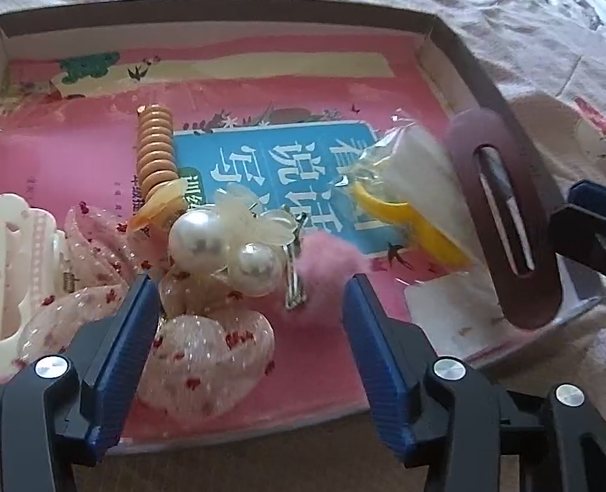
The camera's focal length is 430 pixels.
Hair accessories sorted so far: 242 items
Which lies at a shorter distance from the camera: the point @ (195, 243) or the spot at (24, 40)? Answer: point @ (195, 243)
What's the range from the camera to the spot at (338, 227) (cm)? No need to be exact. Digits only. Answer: 20
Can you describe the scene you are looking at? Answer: A shallow box with a pink printed base sits on a pale cloth, holding several hair accessories. Among them are a sheer bow with red specks and large pearl-like beads, a coiled tan band, a fluffy pink ball and a dark reddish-brown clip. Dark gripper fingers with blue ridged pads reach in from the bottom of the view.
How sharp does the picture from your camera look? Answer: Somewhat soft and hazy
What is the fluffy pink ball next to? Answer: The fluffy pink ball is next to the pearl-like beads.
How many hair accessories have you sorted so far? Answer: I have sorted 242 items so far.
